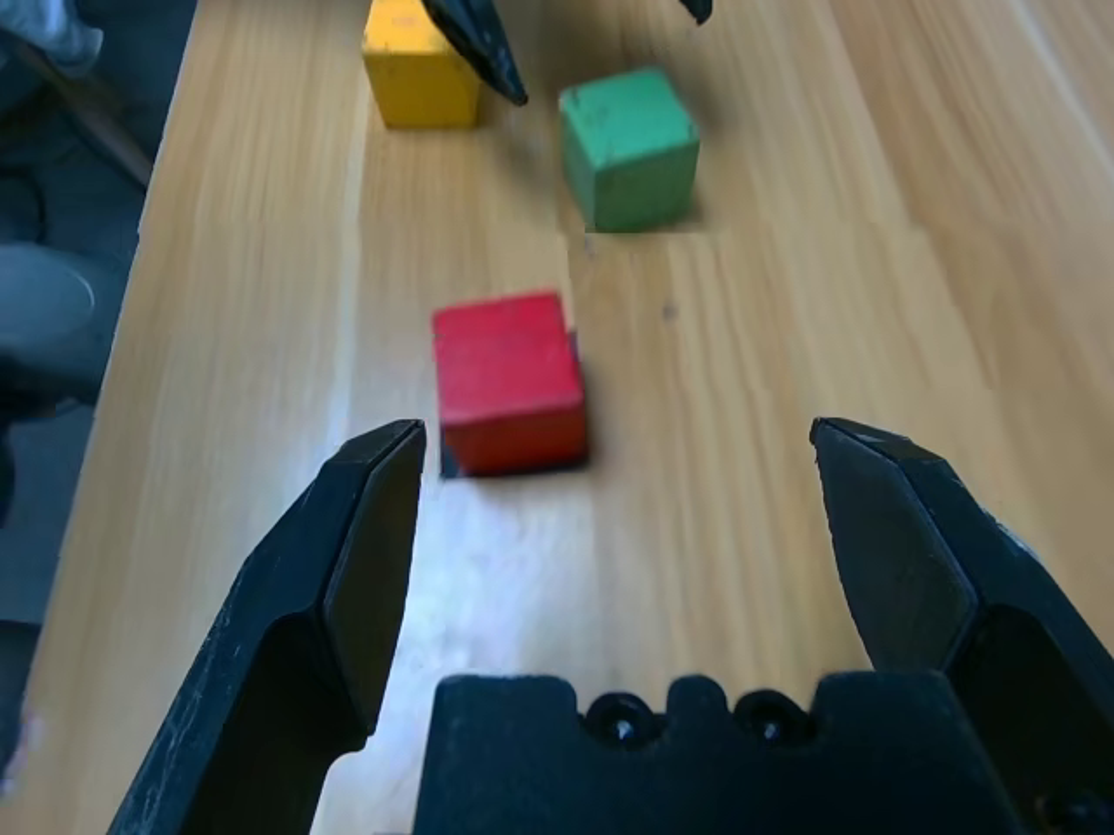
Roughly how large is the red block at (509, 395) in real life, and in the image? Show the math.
Real span ≈ 5.5 cm
Endpoints: (495, 301), (522, 471)
Span in pixels = √((522 - 495)² + (471 - 301)²) = 172 px
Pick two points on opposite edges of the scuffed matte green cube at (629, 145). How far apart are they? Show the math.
Real span ≈ 5.6 cm
Endpoints: (613, 77), (650, 227)
Span in pixels = √((650 - 613)² + (227 - 77)²) = 154 px
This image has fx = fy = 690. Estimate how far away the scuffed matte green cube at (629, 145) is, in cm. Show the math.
Depth = focal length · real span / span in pixels = 690 · 5.6 / 154 = 25.1 cm
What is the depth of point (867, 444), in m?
0.105
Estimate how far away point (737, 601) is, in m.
0.201
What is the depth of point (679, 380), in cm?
23.5
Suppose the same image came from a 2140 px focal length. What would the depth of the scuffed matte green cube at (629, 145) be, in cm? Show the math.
Depth = focal length · real span / span in pixels = 2140 · 5.6 / 154 = 77.8 cm
